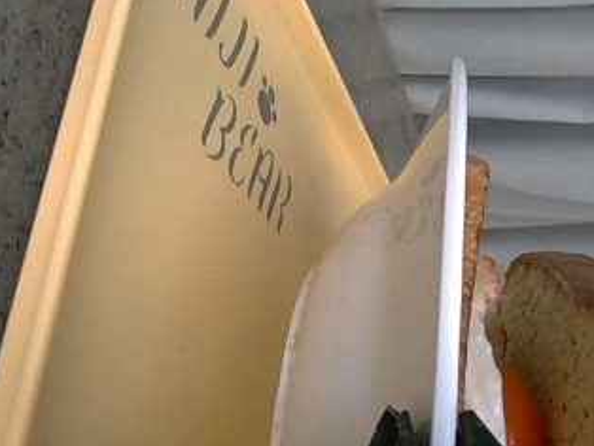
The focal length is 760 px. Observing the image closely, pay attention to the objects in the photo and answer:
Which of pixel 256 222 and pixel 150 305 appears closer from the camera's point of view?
pixel 150 305

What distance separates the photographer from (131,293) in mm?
170

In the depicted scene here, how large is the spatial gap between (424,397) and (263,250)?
0.151 m

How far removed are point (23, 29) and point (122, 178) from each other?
0.120 ft

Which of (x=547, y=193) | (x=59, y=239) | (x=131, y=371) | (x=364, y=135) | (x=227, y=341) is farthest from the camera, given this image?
(x=547, y=193)

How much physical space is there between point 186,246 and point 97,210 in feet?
0.125

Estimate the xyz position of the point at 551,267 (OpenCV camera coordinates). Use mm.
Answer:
(55, 10, 159)

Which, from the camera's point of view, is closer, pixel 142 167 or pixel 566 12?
pixel 142 167

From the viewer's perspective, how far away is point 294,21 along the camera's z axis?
0.263m

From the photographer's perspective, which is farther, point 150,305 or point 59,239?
point 150,305

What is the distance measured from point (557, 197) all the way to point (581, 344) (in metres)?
0.432

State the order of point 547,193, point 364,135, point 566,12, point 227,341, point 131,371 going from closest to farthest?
point 131,371 → point 227,341 → point 364,135 → point 566,12 → point 547,193

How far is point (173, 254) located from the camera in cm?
18.9

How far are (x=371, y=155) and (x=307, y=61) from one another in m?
0.070

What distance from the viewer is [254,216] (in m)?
0.236

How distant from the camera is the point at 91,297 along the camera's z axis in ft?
0.513

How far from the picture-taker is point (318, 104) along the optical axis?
0.301 m

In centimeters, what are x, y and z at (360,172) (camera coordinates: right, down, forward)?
(2.9, -2.3, 34.5)

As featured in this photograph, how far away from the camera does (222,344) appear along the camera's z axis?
0.210 metres

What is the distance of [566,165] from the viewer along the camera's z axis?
52.0cm

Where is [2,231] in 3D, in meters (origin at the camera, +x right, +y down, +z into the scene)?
(-0.052, 0.002, 0.138)

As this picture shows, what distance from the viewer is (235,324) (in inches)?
8.60

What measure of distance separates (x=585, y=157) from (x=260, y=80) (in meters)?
0.340
